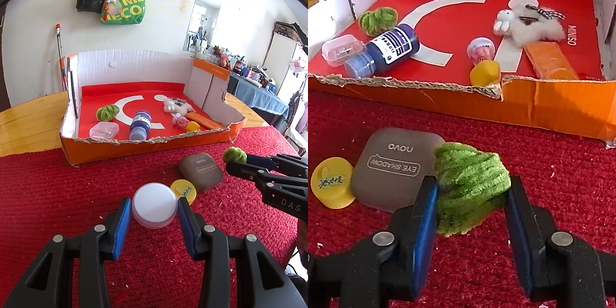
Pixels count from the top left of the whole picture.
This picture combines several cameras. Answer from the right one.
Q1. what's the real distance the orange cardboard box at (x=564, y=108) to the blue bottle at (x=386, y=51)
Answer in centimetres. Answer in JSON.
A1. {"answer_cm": 13.0}

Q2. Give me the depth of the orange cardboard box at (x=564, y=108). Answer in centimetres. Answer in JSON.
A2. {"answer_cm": 13.2}

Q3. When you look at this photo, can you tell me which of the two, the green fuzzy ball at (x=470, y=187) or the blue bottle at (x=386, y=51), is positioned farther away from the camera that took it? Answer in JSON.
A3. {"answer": "blue bottle"}

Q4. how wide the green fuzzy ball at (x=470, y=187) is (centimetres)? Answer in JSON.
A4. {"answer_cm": 2.8}

